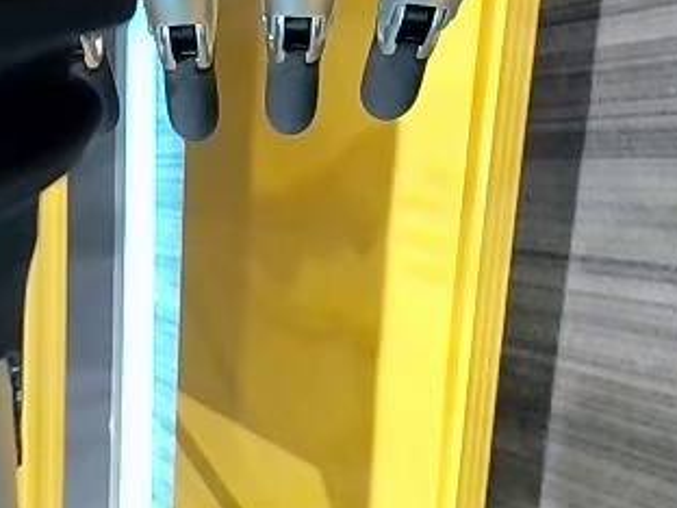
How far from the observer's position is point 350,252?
23.85 inches

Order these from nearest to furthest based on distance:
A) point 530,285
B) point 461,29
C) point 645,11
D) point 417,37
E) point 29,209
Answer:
point 29,209
point 417,37
point 461,29
point 645,11
point 530,285

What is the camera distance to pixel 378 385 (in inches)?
23.29

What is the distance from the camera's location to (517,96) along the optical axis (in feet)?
1.62

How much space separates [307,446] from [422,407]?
0.16 metres

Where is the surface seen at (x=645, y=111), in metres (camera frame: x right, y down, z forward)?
(0.248, -0.117, 0.591)

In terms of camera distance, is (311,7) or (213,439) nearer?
(311,7)

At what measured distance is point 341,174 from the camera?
60.9 cm

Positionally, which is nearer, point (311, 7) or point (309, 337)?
point (311, 7)

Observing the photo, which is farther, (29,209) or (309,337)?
(309,337)

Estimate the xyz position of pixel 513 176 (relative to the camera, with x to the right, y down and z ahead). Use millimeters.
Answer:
(124, -56, 508)

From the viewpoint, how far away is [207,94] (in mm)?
171

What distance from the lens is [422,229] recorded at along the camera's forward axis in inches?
21.28

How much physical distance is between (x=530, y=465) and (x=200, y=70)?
0.62m

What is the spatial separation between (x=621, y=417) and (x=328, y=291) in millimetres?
272

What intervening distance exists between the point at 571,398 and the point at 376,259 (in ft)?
0.76

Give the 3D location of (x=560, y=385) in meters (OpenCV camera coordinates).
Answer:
(0.202, 0.121, 0.664)

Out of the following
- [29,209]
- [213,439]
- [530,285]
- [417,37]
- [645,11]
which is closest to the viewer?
[29,209]

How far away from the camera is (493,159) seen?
1.608 ft

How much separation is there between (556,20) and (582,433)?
14.63 inches

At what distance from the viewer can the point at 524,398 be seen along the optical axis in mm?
691

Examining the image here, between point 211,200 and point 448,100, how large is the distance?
346mm

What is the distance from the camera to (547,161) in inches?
25.70
